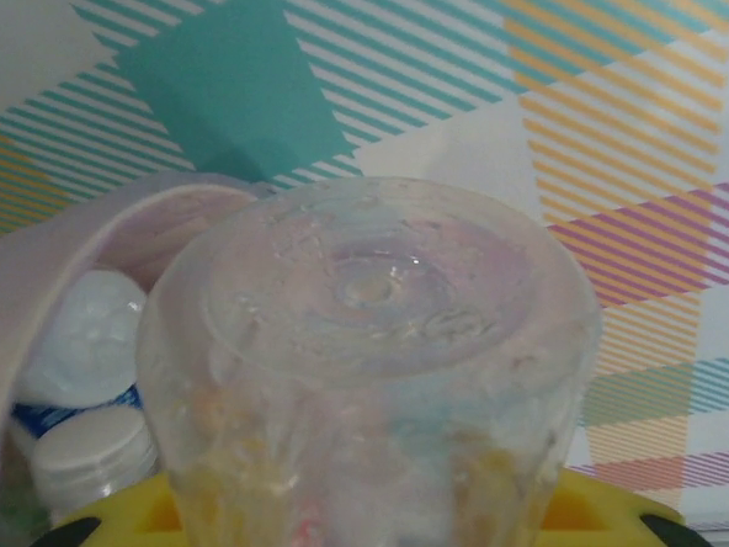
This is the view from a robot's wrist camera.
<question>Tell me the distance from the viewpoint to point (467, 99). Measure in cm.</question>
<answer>23.4 cm</answer>
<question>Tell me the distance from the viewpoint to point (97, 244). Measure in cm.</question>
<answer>14.3 cm</answer>
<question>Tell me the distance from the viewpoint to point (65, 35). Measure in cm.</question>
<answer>22.3 cm</answer>
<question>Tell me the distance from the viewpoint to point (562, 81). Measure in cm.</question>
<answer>22.5 cm</answer>
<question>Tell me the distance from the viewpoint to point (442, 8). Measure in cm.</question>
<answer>20.6 cm</answer>
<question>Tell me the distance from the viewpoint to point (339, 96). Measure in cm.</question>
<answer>23.8 cm</answer>
